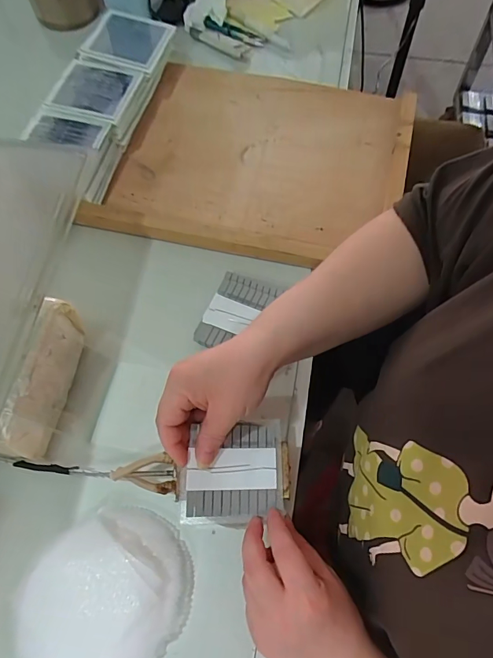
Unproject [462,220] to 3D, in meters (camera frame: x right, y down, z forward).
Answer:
(0.160, -0.077, 0.315)

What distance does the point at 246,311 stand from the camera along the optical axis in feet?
1.505

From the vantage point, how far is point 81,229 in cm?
54.9

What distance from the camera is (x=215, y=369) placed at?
1.058 ft

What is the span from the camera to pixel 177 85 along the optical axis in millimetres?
674

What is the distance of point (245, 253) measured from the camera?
1.676 ft

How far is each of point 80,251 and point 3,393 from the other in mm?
244

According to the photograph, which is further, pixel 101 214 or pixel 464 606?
pixel 101 214

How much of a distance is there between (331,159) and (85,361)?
0.401 metres

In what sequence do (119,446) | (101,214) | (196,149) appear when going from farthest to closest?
(196,149) → (101,214) → (119,446)

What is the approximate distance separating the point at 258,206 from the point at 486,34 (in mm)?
1948

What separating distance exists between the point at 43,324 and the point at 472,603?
1.310 feet

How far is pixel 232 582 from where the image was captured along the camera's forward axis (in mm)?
351

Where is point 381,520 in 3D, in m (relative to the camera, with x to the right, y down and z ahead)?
(0.097, 0.139, 0.277)

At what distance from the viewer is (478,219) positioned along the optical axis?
0.975 ft

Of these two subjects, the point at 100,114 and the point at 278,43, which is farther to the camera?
the point at 278,43

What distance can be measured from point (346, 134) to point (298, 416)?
0.396m

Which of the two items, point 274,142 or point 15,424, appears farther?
point 274,142

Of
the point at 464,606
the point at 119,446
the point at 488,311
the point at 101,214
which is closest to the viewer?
the point at 464,606

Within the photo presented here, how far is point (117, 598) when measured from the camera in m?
0.318

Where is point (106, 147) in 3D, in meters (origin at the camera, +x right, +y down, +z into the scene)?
(-0.179, -0.226, 0.593)

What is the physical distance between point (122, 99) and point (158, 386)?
386 millimetres

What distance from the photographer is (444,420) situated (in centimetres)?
25.2
